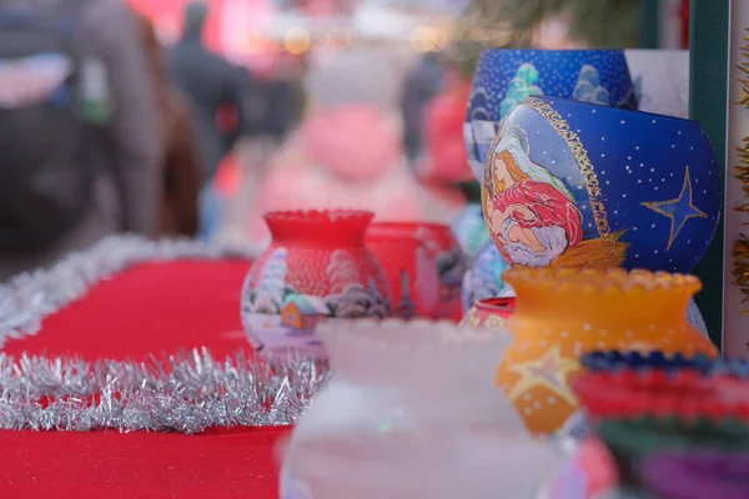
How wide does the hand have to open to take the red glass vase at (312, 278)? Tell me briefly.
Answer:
For the red glass vase at (312, 278), the width is 4.1in.
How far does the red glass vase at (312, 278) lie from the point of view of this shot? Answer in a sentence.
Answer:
Looking through the camera, the red glass vase at (312, 278) is about 39.6in away.
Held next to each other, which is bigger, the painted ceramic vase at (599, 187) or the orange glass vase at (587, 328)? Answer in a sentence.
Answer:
Regardless of how they appear in the image, the bigger of the painted ceramic vase at (599, 187) and the orange glass vase at (587, 328) is the painted ceramic vase.
